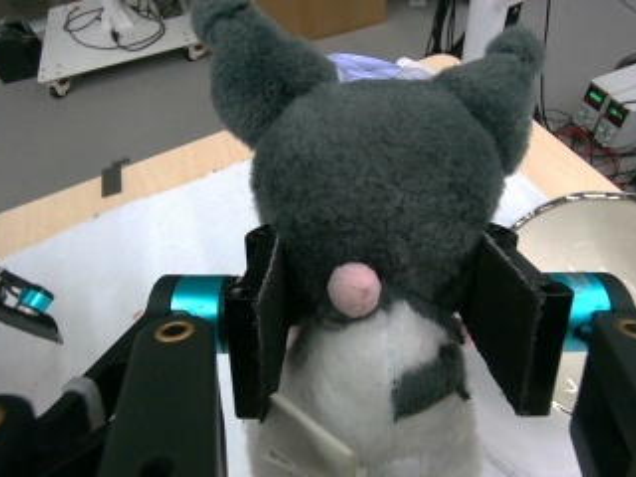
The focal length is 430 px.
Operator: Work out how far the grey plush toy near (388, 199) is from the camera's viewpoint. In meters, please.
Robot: Looks like 0.071m.
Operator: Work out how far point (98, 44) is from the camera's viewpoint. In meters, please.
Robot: Looks like 1.775m.
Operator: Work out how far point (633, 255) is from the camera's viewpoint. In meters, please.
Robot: Looks like 0.255m.
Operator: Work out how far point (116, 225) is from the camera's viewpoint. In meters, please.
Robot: Looks like 0.418m.
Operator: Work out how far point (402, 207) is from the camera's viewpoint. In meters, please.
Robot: Looks like 0.071m.
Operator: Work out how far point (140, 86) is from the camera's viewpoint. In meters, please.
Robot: Looks like 1.700m.
